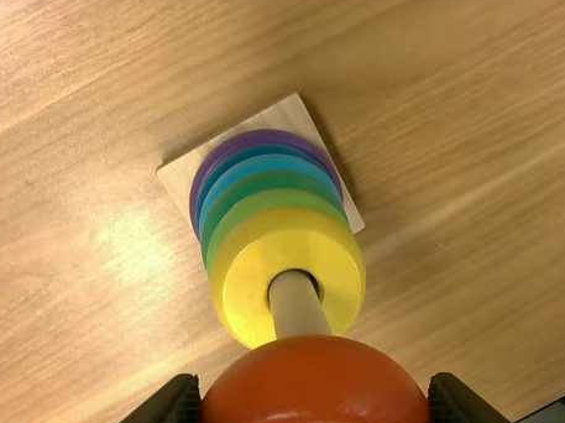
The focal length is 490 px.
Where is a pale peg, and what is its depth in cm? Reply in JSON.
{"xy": [298, 303], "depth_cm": 12.7}
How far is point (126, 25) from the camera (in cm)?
23.8
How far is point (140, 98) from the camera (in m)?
0.250
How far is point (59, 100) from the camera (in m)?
0.244
